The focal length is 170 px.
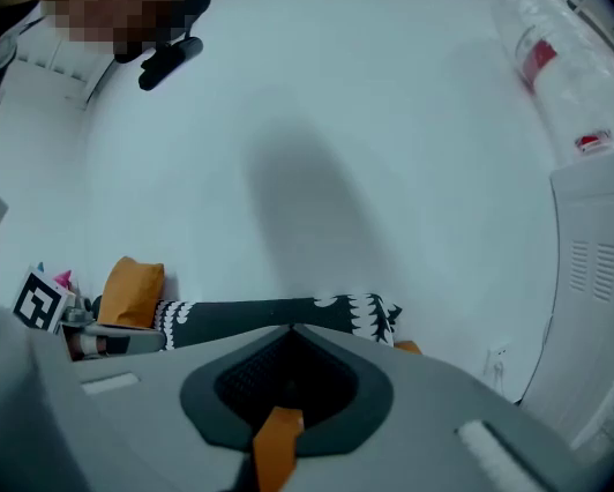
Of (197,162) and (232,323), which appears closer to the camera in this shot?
(232,323)

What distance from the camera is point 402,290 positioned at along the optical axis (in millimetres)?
322

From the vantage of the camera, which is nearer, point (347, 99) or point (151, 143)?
point (347, 99)

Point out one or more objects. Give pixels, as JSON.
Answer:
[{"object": "white cabinet", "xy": [607, 284]}]

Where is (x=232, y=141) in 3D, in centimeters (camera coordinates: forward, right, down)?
(36.9, -18.2, -25.9)

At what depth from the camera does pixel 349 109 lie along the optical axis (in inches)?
12.00

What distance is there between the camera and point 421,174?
29.1 centimetres

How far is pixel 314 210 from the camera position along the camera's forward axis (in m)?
0.345

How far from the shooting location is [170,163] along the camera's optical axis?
424mm

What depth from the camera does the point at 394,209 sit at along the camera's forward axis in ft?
1.021

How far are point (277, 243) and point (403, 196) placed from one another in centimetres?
27.0

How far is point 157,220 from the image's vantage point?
0.455 metres

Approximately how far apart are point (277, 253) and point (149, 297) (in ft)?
1.347

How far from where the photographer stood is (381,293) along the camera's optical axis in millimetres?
331

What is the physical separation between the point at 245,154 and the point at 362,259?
1.152 ft

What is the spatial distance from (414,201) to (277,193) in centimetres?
27.6

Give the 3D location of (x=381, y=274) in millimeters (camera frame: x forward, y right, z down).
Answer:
(329, 146, 56)

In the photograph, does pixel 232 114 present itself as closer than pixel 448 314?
No
